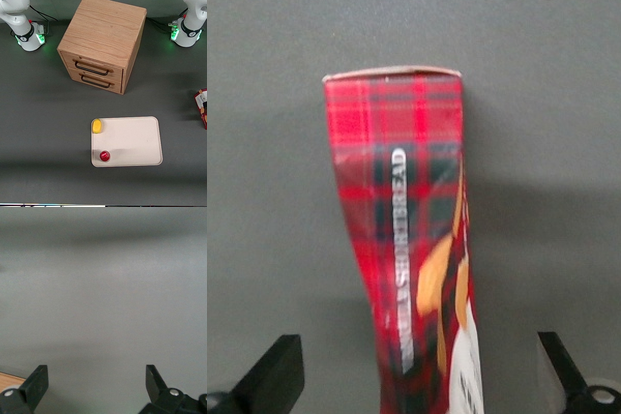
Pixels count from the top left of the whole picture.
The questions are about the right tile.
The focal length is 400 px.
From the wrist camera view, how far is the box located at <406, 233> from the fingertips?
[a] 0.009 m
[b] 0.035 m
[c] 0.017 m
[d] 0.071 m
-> [d]
